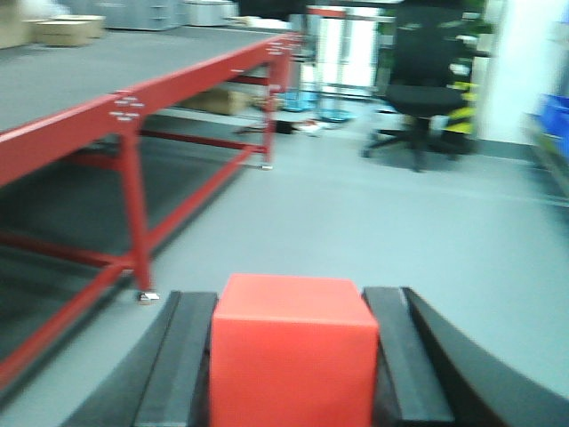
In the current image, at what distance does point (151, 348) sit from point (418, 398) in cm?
7.9

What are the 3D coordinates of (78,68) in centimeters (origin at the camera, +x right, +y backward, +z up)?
(-76.3, -163.9, 47.8)

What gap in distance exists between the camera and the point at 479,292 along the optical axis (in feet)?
5.68

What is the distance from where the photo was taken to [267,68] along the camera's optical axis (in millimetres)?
2569

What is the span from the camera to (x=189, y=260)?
1863 millimetres

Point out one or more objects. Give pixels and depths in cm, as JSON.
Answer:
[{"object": "red-framed table", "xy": [134, 101], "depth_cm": 137.2}, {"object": "magnetic block", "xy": [293, 348], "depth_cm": 9.0}]

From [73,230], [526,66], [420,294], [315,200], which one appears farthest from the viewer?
[526,66]

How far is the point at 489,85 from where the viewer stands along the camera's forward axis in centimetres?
303.2

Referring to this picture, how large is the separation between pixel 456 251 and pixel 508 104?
4.826ft

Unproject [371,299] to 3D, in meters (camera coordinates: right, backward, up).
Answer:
(0.021, -0.104, -0.024)

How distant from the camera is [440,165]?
9.623ft

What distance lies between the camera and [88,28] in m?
2.13

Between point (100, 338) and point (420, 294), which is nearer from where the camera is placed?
point (100, 338)

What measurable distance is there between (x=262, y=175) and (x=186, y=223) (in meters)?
0.71

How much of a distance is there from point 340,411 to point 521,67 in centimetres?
324.0

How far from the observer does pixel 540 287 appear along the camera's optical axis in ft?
5.80

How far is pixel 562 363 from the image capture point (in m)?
1.38

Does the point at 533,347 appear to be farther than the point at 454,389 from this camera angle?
Yes
